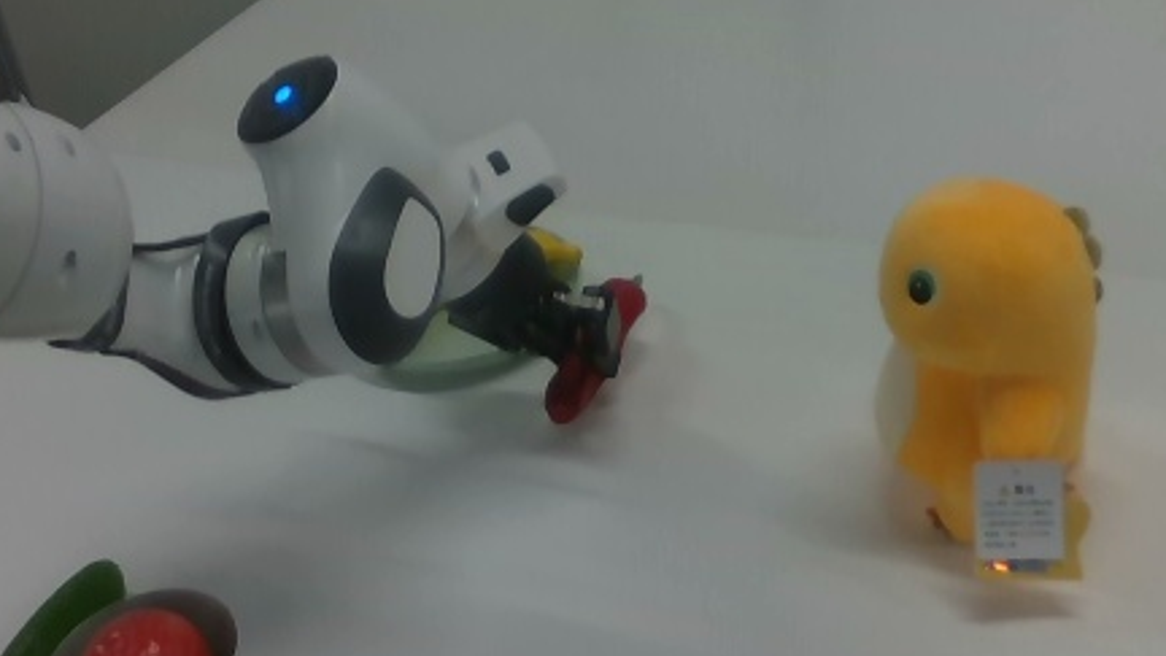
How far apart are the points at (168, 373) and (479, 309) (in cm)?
20.7
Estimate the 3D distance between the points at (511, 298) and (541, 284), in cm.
2.6
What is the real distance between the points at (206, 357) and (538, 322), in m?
0.249
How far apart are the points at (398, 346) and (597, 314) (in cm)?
20.0
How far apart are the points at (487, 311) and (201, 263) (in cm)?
20.0
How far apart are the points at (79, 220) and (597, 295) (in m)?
0.446
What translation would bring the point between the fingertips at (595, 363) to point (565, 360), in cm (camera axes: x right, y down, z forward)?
-2.2, -0.2, -0.5
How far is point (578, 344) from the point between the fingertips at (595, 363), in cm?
6.4
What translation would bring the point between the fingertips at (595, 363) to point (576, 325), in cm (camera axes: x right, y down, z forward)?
-1.4, -2.9, -6.2
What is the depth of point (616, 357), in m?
1.175
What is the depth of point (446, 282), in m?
1.023
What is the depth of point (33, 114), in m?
0.721
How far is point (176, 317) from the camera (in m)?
0.939
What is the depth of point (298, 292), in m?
0.903
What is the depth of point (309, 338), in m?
0.910
